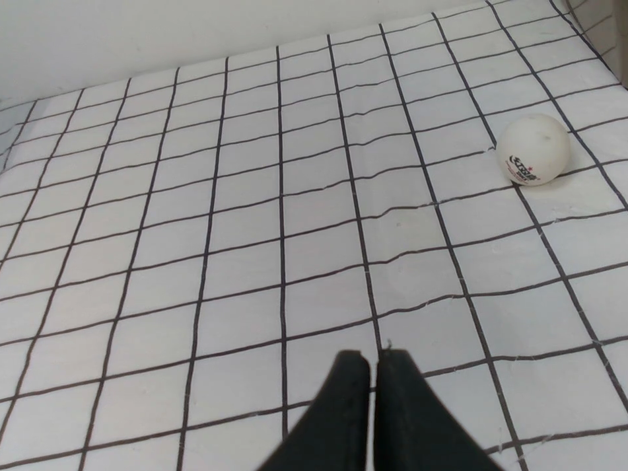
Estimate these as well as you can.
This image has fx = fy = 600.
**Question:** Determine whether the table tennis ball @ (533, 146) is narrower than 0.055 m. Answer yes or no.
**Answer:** yes

